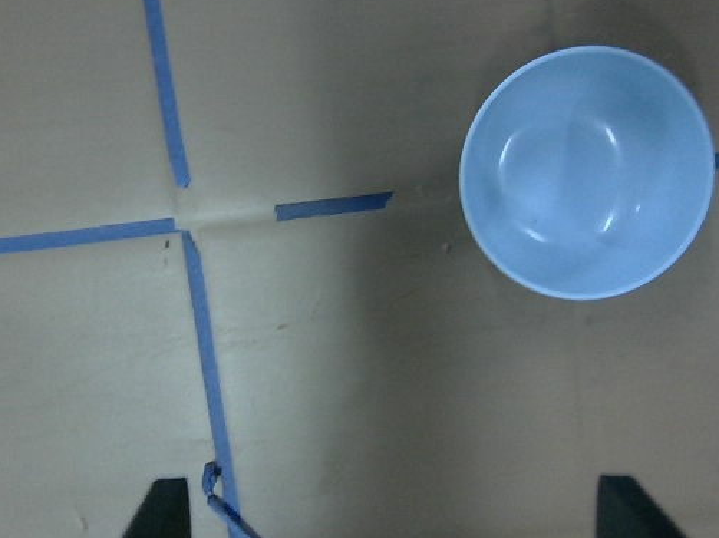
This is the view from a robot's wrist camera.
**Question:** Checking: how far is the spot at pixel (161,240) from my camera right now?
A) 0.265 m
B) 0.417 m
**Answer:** B

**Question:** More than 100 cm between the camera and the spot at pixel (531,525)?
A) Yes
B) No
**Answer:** B

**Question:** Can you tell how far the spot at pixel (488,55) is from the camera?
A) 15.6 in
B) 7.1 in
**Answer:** A

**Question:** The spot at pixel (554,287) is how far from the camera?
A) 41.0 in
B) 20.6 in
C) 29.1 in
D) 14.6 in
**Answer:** D

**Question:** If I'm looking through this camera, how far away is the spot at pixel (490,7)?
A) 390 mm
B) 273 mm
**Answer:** A

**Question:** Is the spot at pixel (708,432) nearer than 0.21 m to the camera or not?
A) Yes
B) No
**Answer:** B

